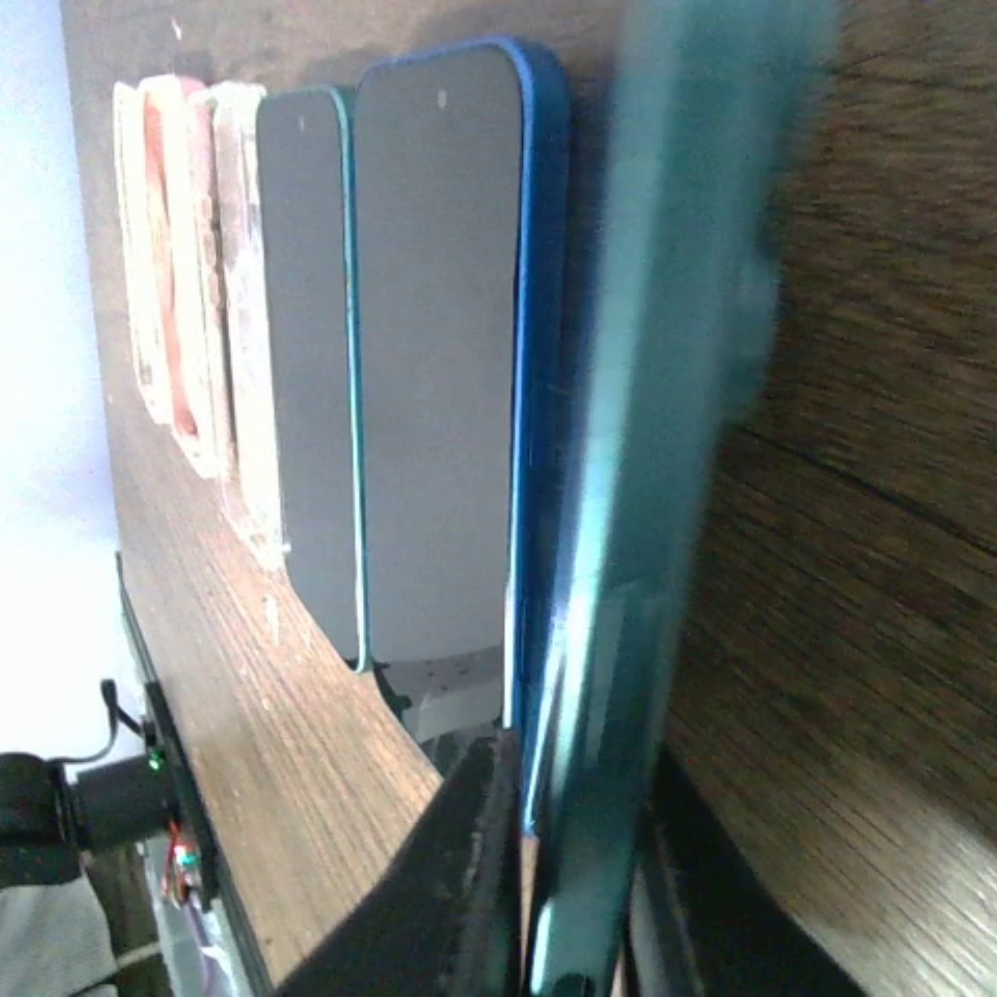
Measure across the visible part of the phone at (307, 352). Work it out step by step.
Physical size ≈ 14.5 cm
Endpoints: (301, 90), (315, 622)
Size in pixels = √((315 − 301)² + (622 − 90)²) = 532 px
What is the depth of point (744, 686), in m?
0.11
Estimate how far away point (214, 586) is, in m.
0.41
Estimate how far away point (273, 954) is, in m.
0.43
